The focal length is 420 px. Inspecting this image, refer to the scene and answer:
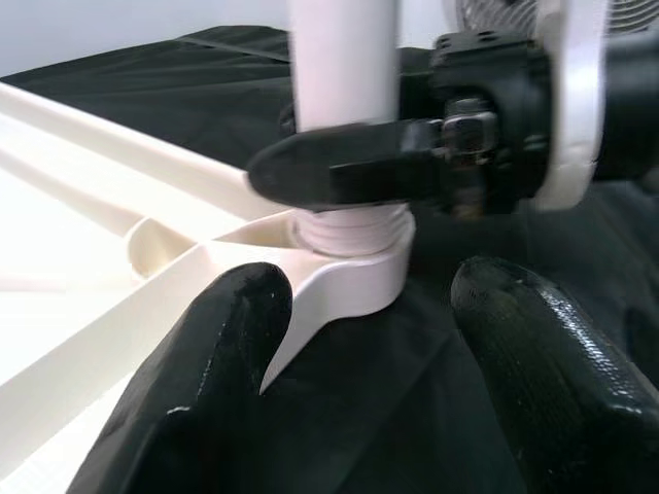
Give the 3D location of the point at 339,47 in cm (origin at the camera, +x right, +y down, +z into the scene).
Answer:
(0.2, -6.1, 12.8)

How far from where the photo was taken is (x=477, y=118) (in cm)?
11.7

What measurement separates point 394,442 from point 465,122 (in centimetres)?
11.0

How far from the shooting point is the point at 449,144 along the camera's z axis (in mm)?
121

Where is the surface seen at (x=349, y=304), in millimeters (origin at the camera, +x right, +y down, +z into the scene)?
(7, 26, 189)

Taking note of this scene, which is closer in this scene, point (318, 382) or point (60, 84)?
point (318, 382)

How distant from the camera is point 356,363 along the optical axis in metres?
0.17

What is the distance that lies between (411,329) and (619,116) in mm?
112

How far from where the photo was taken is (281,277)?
0.320ft

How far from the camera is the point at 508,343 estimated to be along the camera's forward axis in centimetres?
7.3

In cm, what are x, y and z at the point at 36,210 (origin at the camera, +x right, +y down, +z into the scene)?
(-17.2, -2.1, 24.2)

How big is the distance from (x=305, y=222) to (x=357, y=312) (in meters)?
0.05

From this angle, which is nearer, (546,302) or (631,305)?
(546,302)

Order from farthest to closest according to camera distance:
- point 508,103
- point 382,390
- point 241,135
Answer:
1. point 241,135
2. point 382,390
3. point 508,103

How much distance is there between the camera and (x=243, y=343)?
2.79 inches

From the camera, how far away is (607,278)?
0.21 metres

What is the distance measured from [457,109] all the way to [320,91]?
0.146 feet

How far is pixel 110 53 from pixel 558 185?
1.896 ft

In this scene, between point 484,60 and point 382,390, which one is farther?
point 382,390

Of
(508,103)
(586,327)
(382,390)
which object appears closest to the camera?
(586,327)

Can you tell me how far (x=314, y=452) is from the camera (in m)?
0.15

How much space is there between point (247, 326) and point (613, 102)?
11.4 centimetres

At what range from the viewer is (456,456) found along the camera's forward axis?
14.4 cm
